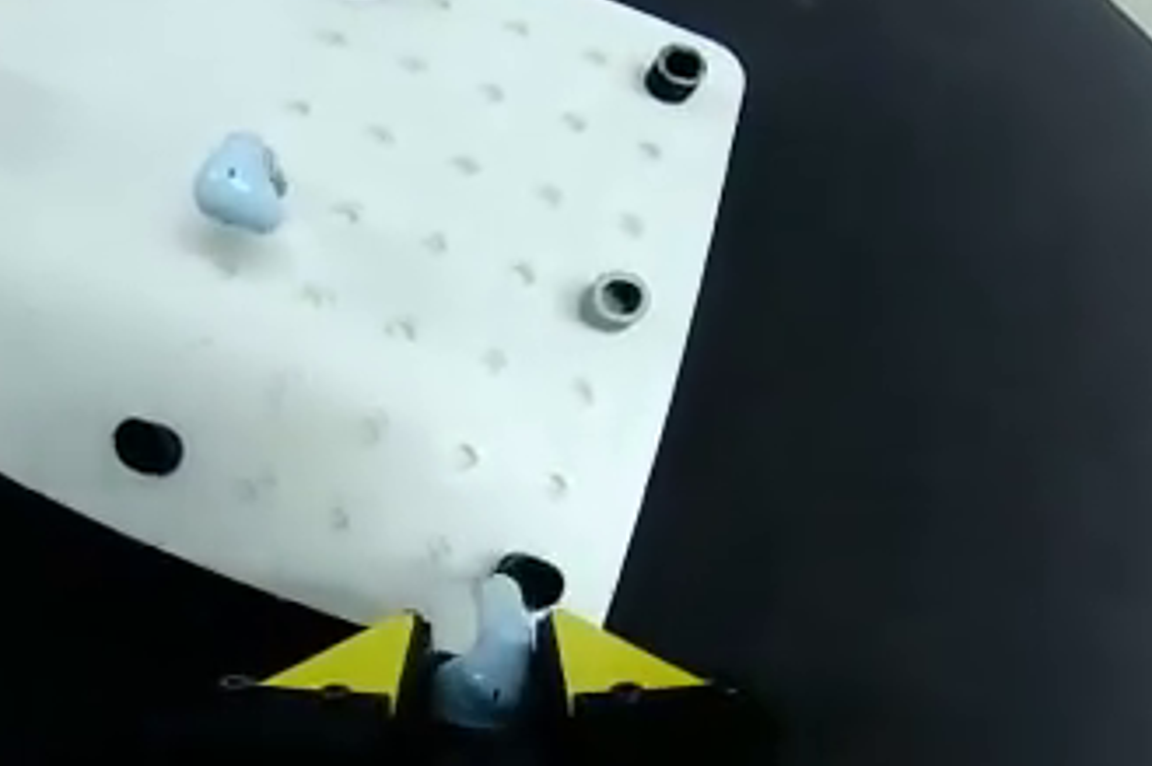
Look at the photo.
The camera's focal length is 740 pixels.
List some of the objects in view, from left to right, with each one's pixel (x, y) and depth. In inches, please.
- black cylinder: [145, 445], 5.2 in
- black cylinder: [540, 582], 5.6 in
- gray cylinder: [614, 302], 6.3 in
- black cylinder: [674, 75], 6.7 in

